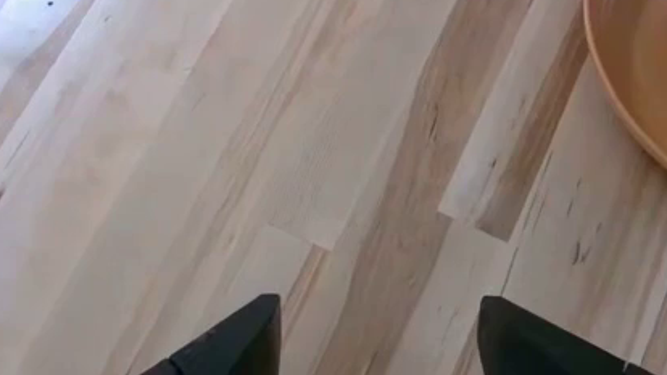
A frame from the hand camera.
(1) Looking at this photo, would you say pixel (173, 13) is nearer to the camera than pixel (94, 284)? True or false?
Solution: False.
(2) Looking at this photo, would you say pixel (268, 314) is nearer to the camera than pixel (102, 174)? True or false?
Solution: True.
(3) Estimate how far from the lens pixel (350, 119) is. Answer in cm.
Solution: 32.9 cm.
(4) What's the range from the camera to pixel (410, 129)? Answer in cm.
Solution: 32.5 cm.
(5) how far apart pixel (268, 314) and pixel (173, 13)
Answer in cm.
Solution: 31.9 cm.
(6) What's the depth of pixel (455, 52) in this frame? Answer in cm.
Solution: 33.9 cm.
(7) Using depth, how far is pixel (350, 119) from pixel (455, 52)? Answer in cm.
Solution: 8.1 cm.
